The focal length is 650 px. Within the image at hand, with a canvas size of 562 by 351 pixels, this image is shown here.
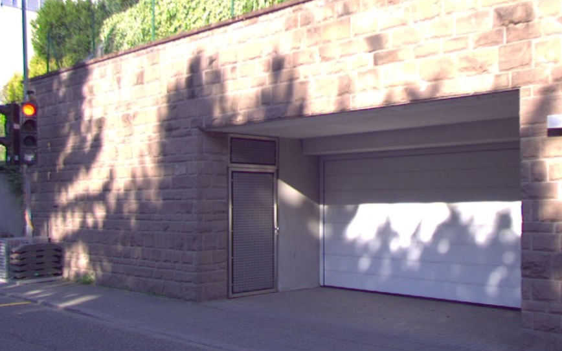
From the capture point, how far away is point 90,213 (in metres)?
11.6

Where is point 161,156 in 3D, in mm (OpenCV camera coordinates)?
(-1814, -281, 10117)

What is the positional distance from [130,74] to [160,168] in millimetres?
1708

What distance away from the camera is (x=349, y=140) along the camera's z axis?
33.0 feet

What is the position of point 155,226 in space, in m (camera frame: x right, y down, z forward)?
(-1.93, 0.78, 10.19)

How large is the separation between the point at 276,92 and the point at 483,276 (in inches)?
148

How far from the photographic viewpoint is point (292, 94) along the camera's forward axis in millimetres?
8042

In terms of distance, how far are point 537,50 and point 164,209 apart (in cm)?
611

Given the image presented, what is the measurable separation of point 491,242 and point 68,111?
7.96 meters

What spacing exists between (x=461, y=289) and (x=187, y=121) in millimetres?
4616

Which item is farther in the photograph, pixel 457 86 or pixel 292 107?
pixel 292 107

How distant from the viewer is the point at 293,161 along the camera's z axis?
10.7 m

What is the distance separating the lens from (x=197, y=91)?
947cm

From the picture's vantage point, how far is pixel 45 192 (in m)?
12.9

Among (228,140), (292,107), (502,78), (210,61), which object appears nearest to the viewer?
(502,78)

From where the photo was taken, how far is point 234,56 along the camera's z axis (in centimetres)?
892

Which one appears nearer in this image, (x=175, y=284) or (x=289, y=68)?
(x=289, y=68)

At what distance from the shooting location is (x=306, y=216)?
10.9m

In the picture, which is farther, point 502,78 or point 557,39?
point 502,78

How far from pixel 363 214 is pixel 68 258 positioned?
18.5ft

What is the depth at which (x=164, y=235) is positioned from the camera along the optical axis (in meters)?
9.97

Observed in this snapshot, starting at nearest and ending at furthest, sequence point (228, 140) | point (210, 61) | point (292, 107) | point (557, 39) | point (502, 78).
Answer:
point (557, 39)
point (502, 78)
point (292, 107)
point (210, 61)
point (228, 140)

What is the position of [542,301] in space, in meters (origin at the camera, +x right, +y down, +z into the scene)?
(3.39, 1.58, 8.06)
